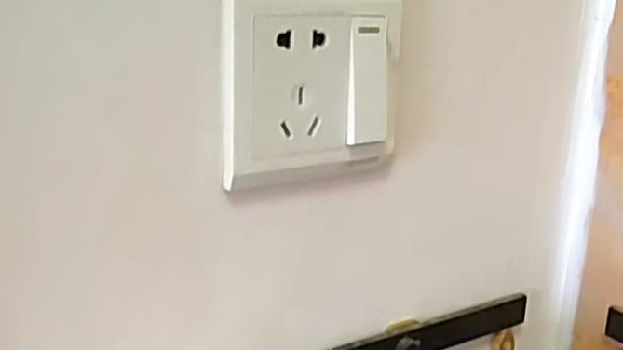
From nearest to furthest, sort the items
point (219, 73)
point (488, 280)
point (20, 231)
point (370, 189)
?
point (20, 231)
point (219, 73)
point (370, 189)
point (488, 280)

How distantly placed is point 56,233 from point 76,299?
2.8 centimetres

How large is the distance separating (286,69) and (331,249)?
0.09 m

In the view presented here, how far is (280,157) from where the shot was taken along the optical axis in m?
0.31

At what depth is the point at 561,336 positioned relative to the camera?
1.521 feet

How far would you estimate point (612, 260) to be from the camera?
421 mm

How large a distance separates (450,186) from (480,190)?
0.073ft

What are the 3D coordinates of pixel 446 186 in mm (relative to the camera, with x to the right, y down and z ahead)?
(72, 6, 380)

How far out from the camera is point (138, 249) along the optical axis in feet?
0.97

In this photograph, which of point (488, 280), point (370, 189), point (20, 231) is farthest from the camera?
point (488, 280)

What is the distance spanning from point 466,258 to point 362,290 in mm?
72

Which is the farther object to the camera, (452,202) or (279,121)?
(452,202)

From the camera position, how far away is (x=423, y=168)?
0.37 meters

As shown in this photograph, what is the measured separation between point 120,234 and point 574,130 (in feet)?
0.91

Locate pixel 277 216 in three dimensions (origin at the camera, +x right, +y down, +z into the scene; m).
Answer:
(-0.016, 0.019, 0.325)

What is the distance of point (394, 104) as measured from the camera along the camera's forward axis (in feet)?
1.10

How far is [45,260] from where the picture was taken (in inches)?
10.83

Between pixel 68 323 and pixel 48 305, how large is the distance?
0.44 inches

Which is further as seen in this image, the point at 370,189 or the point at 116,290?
the point at 370,189

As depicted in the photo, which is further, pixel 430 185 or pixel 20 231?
pixel 430 185

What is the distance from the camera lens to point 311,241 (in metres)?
0.34

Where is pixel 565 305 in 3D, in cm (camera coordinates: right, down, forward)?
(16.2, 8.4, 45.7)

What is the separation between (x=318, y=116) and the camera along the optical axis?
0.32 metres
